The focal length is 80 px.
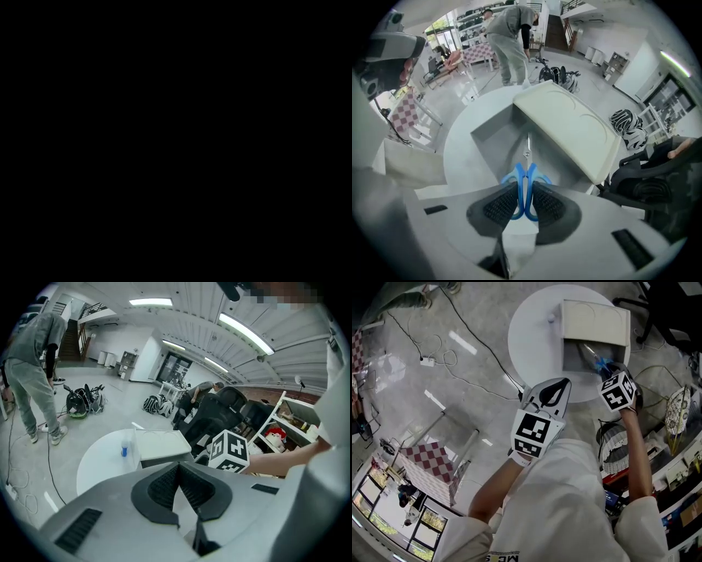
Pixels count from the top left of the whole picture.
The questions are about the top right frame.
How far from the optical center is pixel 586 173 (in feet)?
0.38

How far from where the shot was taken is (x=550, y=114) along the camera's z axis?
6.23 inches

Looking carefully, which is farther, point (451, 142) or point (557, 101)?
point (451, 142)

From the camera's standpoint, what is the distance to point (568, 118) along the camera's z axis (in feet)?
0.51

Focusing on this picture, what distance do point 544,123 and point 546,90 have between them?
0.361 feet

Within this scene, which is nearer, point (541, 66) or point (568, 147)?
point (568, 147)

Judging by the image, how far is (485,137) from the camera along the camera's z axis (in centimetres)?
20.2

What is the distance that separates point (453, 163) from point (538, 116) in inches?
9.94

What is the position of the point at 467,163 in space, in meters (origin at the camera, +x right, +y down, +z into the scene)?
(-0.153, 0.057, 0.184)

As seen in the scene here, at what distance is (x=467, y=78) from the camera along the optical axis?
5.157 ft

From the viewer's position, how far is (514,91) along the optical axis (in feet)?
0.98

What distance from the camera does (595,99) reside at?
133.8 centimetres

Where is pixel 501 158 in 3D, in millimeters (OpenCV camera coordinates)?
(-59, 40, 188)

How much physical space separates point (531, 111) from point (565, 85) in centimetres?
149.0

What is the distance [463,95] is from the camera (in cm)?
128.7

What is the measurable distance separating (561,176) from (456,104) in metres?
1.90

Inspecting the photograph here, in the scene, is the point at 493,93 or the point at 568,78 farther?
the point at 568,78
